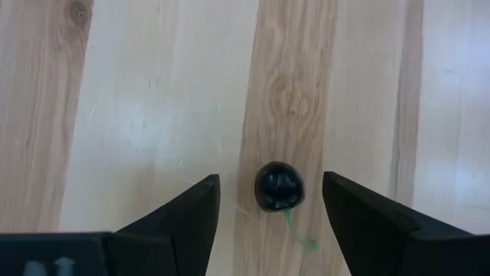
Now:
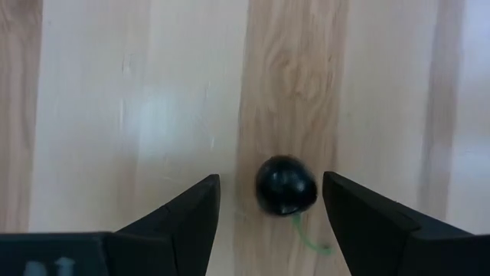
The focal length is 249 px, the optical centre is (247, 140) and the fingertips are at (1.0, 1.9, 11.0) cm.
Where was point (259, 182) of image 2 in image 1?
[258, 183]
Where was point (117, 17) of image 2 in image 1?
[148, 45]
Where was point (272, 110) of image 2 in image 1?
[270, 124]
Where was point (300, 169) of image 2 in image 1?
[292, 173]
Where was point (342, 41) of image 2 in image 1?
[328, 72]
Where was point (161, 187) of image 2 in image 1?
[175, 187]
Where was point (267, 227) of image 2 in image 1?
[263, 221]
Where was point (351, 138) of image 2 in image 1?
[334, 150]
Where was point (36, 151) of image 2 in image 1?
[71, 154]
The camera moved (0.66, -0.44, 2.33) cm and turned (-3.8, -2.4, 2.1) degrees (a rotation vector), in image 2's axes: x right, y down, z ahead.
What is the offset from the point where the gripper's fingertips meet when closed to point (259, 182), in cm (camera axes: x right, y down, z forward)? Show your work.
In image 1: (258, 183)
Lens distortion: small
Corrected for the turn = (258, 183) rotated by (3.8, 2.4, -2.1) degrees = (270, 166)
Disparity in y = 166 - 182 = -16 px
Pixels from centre = 166 - 140 = 26 px
Depth = (focal length · move down - pixels from centre · move ahead) / disparity = (249 · (-0.44) - 26 · 2.33) / (-16) = (-109.56 - 60.58) / (-16) = -170.14 / (-16) = 10.6 cm
Right of the camera = (x - centre x) · depth / focal length = (259 - 247) · 10.6 / 249 = 0.5 cm
Down from the camera = (y - centre y) · depth / focal length = (182 - 140) · 10.6 / 249 = 1.8 cm
Offset = (right, down, depth) - fingertips = (0.5, 1.8, 10.6) - (1.0, 1.9, 11.0) = (-0.5, -0.1, -0.4) cm
Would closing now pinch that exact spot? yes
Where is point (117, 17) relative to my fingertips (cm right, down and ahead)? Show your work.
In image 1: (148, 45)
Lens distortion: small
Corrected for the turn = (148, 45) rotated by (3.8, 2.4, -2.1) degrees = (154, 31)
Disparity in x = 154 - 117 = 37 px
Pixels from centre = 154 - 247 = -93 px
Depth = (focal length · move right - pixels from centre · move ahead) / disparity = (249 · 0.66 - (-93) · 2.33) / 37 = (164.34 - (-216.69)) / 37 = 381.03 / 37 = 10.3 cm
Right of the camera = (x - centre x) · depth / focal length = (117 - 247) · 10.3 / 249 = -5.4 cm
Down from the camera = (y - centre y) · depth / focal length = (17 - 140) · 10.3 / 249 = -5.1 cm
Offset = (right, down, depth) - fingertips = (-5.4, -5.1, 10.3) - (1.0, 1.9, 11.0) = (-6.4, -7.0, -0.7) cm
Would closing now pinch that exact spot? no
